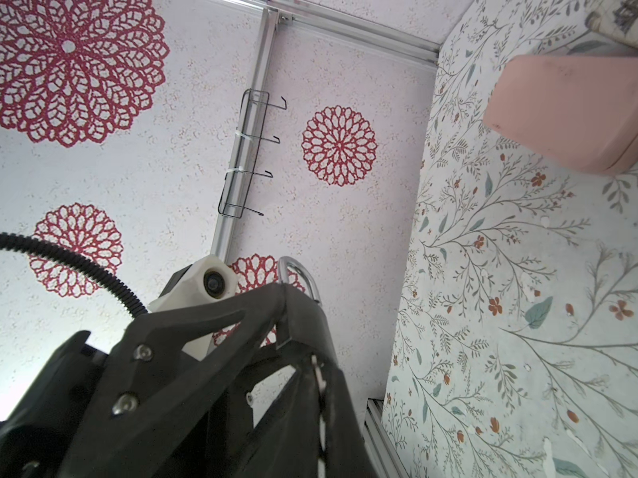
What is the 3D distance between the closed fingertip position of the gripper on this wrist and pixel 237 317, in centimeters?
4.2

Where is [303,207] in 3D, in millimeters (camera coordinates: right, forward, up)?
(-33, 580, 64)

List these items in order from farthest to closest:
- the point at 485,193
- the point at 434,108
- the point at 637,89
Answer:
1. the point at 434,108
2. the point at 485,193
3. the point at 637,89

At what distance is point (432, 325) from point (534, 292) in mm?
172

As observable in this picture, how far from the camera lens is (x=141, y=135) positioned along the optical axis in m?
0.55

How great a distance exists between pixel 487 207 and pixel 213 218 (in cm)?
48.4

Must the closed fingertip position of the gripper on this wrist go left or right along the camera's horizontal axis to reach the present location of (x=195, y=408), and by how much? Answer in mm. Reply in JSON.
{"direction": "left", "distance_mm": 42}

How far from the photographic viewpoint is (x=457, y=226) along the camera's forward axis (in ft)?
1.22

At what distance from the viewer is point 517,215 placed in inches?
10.73

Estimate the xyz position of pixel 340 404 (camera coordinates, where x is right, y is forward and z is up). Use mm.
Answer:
(6, 76, -43)

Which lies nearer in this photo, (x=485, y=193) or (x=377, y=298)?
(x=485, y=193)

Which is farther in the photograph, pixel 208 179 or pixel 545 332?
pixel 208 179

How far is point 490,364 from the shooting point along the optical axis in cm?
27.6

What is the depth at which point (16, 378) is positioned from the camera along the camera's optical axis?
1.671 feet

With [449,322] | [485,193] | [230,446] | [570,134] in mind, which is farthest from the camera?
[449,322]

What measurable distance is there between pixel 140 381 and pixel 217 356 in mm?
35

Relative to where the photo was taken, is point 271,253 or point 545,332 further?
point 271,253

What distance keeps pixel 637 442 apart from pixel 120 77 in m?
0.83

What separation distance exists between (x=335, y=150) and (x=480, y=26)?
312 mm

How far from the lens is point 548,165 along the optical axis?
0.25 meters

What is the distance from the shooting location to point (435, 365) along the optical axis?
367mm

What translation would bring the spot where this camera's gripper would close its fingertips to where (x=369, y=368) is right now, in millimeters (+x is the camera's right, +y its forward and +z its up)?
(109, 488, -214)

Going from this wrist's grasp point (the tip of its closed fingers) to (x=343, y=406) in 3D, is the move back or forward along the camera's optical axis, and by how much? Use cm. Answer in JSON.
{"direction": "back", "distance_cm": 2.1}

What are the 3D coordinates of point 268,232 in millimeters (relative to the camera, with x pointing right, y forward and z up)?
(-107, 570, 13)

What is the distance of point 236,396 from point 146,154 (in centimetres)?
56.1

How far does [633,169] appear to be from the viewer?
0.18 metres

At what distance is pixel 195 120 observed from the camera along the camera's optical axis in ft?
1.83
